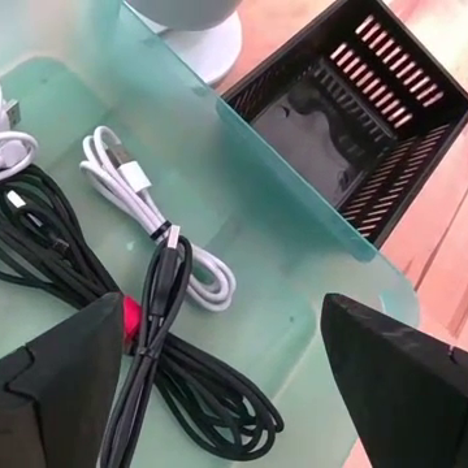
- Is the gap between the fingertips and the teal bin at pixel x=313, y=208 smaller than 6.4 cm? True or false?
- False
